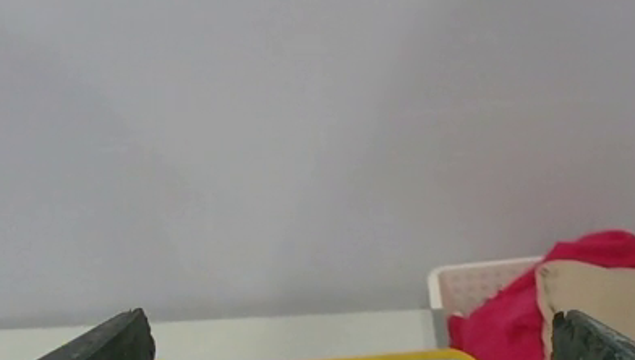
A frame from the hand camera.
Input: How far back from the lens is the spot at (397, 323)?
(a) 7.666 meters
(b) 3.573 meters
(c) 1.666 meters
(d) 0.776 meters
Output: d
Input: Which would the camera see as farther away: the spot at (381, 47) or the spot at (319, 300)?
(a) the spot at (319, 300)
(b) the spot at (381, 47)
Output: a
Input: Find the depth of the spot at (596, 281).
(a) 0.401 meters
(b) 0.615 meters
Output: b
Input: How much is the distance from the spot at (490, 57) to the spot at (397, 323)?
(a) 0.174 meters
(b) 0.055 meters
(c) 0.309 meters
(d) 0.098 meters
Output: c
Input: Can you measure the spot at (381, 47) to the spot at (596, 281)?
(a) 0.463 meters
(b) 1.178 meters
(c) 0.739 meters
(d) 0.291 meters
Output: d
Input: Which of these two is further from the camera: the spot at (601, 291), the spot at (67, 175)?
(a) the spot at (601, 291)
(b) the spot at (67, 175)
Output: b
